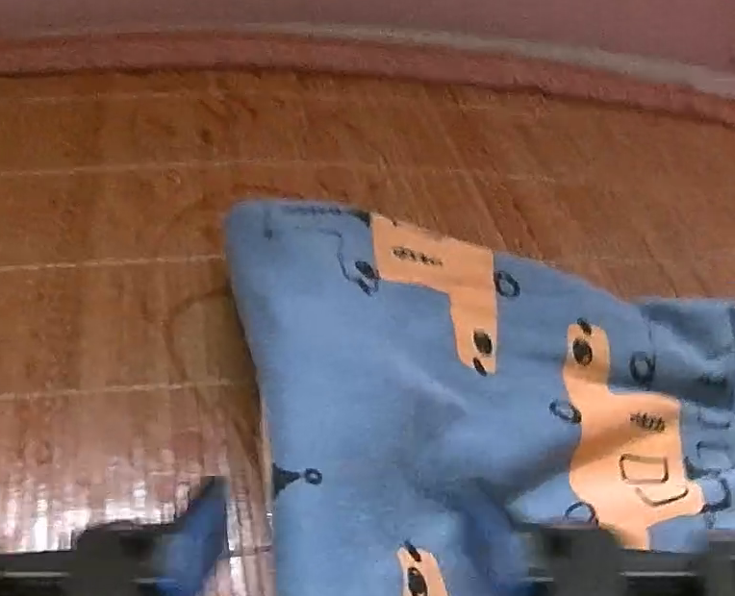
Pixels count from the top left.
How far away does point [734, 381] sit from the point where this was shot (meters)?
Point [734, 381] has a depth from the camera of 0.209 meters.
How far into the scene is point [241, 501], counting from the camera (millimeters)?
Relative to the camera, point [241, 501] sits at a depth of 192 millimeters.
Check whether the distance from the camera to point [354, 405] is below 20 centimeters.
Yes.
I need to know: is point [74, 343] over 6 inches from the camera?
Yes.
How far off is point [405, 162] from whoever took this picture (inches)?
The distance between the lens and point [405, 162] is 13.2 inches.
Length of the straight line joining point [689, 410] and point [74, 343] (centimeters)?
Point [689, 410] and point [74, 343] sit about 19.8 centimeters from each other.
